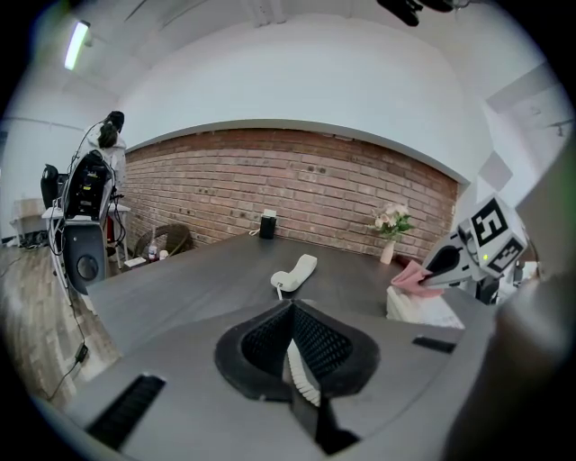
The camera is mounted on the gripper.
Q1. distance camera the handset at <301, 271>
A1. 0.364 m

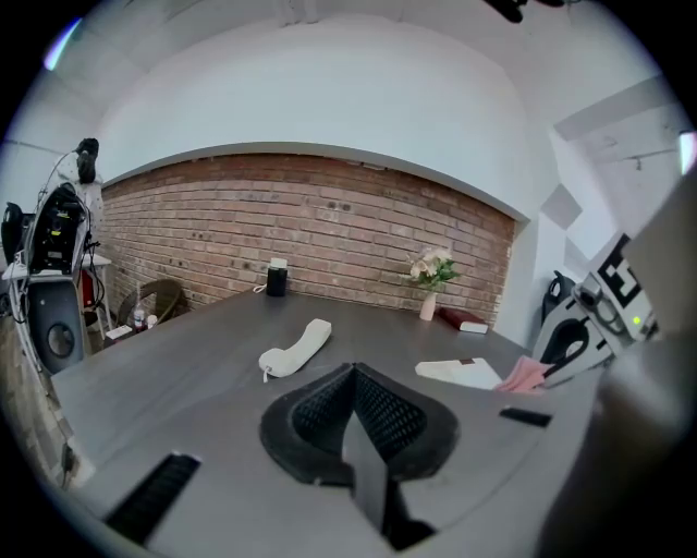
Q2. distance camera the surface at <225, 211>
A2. 0.710 m

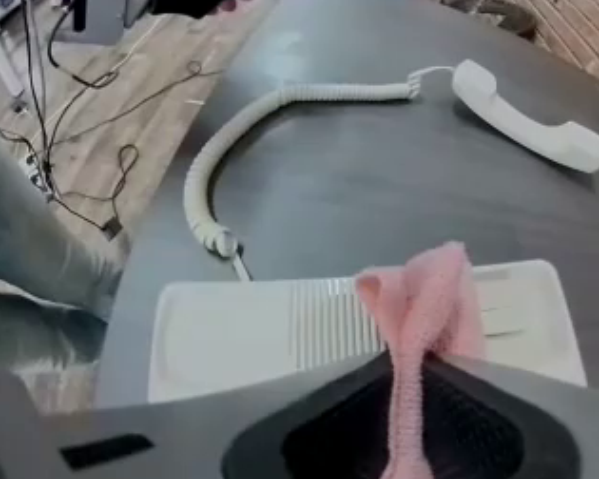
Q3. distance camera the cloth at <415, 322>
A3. 0.099 m

